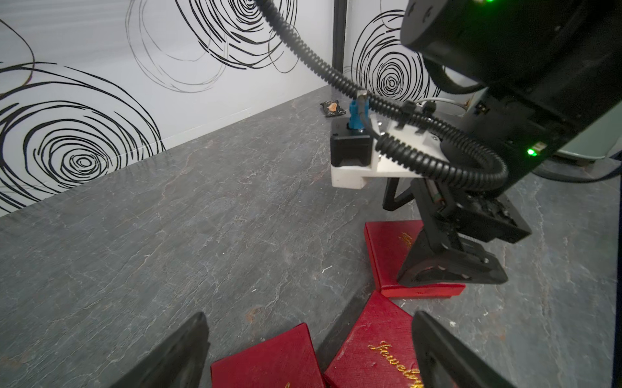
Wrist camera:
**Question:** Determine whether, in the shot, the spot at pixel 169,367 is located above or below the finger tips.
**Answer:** below

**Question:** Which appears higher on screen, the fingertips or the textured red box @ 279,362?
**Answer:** the fingertips

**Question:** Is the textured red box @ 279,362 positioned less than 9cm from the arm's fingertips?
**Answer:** nope

